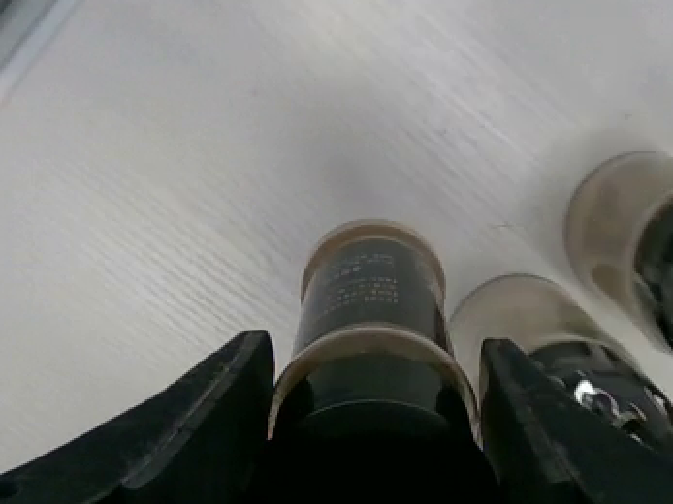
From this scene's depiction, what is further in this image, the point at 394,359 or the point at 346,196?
the point at 346,196

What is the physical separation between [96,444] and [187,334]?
0.247 m

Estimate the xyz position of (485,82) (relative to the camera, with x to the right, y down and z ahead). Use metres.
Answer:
(0.062, -0.070, 0.312)

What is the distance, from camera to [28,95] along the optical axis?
0.319 meters

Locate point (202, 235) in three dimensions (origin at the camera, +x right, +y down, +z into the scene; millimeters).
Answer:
(-56, -7, 327)

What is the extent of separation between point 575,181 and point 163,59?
7.00 inches

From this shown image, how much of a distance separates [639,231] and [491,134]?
9.6 cm

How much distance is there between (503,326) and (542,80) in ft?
0.356

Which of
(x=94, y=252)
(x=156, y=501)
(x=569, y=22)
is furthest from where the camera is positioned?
(x=94, y=252)

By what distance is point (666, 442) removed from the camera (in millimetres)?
223

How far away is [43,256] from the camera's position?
331mm

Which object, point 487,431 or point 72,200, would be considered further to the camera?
point 72,200

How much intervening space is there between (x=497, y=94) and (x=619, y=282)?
104mm

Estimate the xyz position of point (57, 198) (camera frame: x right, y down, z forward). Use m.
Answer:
(-0.115, -0.022, 0.326)

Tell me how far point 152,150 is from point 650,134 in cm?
21.0

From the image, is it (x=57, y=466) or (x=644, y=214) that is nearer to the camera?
(x=57, y=466)

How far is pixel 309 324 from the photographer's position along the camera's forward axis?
0.157 metres

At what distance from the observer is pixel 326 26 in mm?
310

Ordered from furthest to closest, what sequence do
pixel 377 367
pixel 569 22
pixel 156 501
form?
pixel 569 22 → pixel 377 367 → pixel 156 501

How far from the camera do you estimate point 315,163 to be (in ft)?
1.049

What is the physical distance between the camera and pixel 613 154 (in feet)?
1.034

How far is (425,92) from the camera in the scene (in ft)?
1.027

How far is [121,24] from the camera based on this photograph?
31.2cm
